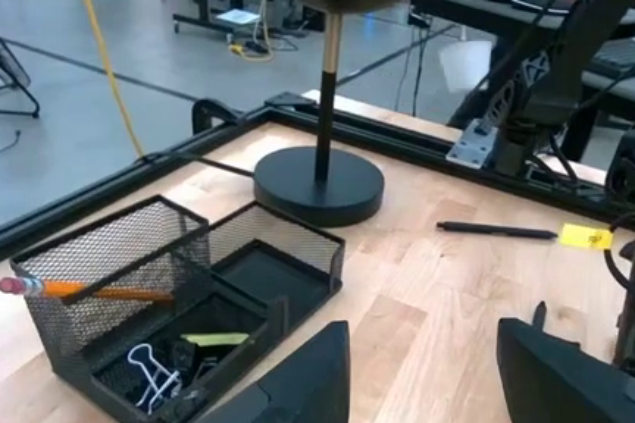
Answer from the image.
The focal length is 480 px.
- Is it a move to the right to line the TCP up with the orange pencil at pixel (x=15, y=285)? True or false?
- False
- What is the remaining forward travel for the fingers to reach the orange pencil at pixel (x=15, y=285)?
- 10.5 cm
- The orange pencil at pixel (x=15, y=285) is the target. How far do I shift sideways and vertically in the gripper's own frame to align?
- 18.0 cm to the left, then 3.5 cm down
